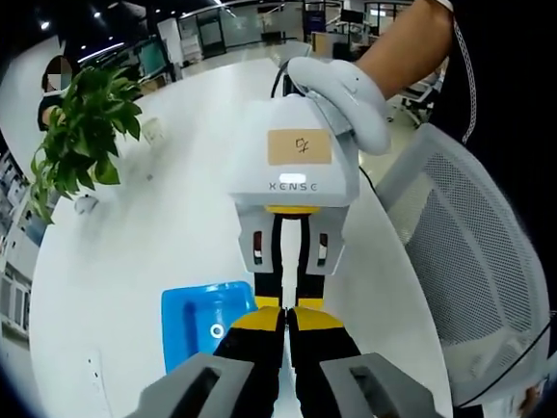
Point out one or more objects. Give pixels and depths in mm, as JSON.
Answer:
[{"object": "container", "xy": [190, 306], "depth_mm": 247}, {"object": "lone washer", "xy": [216, 331], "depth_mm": 227}]

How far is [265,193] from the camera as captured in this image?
81 millimetres

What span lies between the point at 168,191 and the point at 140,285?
21.4 centimetres

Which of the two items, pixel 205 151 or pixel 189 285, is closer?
pixel 189 285

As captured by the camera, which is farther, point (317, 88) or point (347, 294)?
point (347, 294)

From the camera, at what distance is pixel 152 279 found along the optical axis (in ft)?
0.927

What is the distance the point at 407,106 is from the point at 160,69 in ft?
8.361

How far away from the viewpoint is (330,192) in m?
0.079

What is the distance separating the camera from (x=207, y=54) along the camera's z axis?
4.432 meters

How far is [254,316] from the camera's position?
9.6 centimetres

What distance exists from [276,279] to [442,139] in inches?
11.67

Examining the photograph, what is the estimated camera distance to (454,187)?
0.719 ft

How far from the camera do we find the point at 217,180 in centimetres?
40.3

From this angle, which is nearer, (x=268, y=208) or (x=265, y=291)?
(x=268, y=208)

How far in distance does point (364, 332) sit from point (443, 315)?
0.584 ft

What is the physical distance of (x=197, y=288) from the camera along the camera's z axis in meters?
0.220

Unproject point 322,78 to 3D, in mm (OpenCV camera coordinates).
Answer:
(18, -55, 72)

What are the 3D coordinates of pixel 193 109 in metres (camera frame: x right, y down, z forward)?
(-0.336, -0.392, 0.681)
